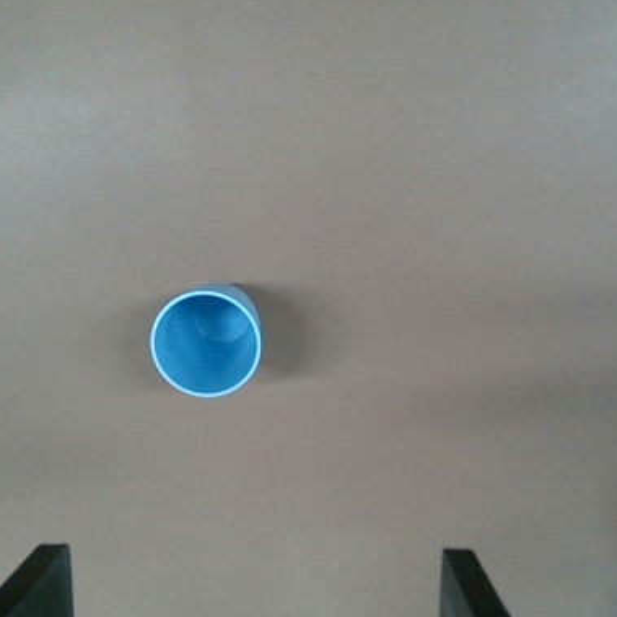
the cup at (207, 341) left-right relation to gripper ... Left.
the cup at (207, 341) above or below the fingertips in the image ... Above.
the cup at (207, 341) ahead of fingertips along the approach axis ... 15 inches.
